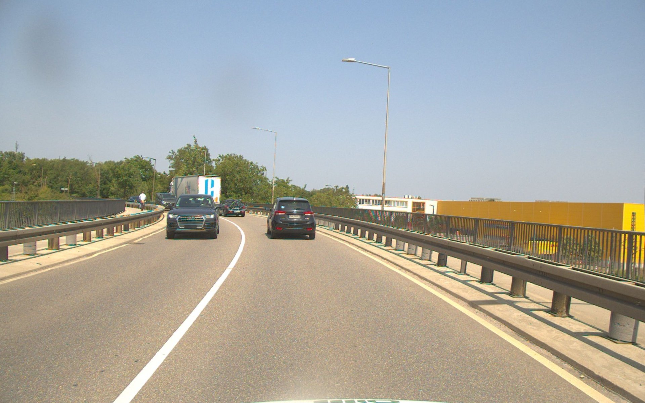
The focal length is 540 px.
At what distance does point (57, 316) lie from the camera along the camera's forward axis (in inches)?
277

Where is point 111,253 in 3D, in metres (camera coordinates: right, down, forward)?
(-6.02, 1.47, 15.13)

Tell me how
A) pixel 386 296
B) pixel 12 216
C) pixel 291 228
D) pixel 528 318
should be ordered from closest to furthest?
1. pixel 528 318
2. pixel 386 296
3. pixel 12 216
4. pixel 291 228

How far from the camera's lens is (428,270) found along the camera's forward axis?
1165cm

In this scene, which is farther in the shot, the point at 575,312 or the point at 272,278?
the point at 272,278

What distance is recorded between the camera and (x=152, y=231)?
23927 millimetres

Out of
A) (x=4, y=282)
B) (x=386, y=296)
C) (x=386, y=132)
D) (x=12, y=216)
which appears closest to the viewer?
(x=386, y=296)

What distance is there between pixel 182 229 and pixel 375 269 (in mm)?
10893

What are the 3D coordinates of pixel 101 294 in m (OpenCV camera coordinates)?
(-3.70, 1.50, 8.88)

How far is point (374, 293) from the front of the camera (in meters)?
9.08

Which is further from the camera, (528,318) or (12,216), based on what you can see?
(12,216)

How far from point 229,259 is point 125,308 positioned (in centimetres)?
629

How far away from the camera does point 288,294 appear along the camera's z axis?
29.3 feet

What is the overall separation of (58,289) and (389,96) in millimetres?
23013

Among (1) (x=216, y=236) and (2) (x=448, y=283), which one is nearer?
(2) (x=448, y=283)

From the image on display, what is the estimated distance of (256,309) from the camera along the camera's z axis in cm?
766

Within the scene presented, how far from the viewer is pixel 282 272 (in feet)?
38.4

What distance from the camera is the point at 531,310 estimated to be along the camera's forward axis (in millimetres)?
7372

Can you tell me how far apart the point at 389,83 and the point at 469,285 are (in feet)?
70.6

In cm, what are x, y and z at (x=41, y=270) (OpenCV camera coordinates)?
(-605, 145, 1144)

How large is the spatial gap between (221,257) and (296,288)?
5.61 m

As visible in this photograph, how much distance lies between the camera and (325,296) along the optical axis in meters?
8.82

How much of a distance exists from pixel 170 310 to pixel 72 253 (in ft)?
26.3
